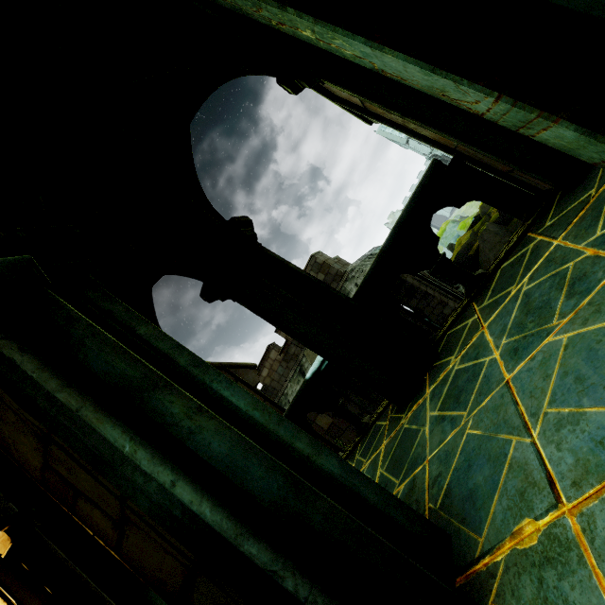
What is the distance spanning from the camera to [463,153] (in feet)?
12.3

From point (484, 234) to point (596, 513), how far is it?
1998 centimetres

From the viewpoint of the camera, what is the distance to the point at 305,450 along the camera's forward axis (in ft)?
5.85

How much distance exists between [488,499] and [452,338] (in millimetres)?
2299

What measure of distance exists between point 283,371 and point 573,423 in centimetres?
1680

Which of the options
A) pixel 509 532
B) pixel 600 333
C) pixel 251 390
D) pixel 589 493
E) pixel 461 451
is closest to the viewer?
pixel 589 493

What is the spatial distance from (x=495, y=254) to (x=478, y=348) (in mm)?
17932

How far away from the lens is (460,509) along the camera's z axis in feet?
5.81

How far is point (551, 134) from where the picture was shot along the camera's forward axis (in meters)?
0.95

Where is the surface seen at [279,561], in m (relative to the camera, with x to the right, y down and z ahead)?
(-0.10, 1.09, 1.27)

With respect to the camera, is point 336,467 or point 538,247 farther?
point 538,247

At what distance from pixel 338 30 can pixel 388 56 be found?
18 cm

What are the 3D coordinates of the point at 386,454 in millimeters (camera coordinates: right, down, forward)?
(980, 1777, 3543)

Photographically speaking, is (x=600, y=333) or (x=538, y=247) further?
(x=538, y=247)

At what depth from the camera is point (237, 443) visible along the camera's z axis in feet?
4.85

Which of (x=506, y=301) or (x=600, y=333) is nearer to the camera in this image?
(x=600, y=333)

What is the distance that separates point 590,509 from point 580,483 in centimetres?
10

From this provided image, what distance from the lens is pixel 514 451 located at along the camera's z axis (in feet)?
5.37

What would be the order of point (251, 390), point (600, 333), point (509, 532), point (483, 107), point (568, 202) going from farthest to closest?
point (251, 390)
point (568, 202)
point (600, 333)
point (509, 532)
point (483, 107)

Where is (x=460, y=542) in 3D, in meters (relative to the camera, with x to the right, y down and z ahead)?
(0.85, 1.28, 1.62)

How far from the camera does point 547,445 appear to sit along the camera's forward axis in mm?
1466

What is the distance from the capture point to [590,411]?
1.36m

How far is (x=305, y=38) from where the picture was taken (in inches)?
47.2
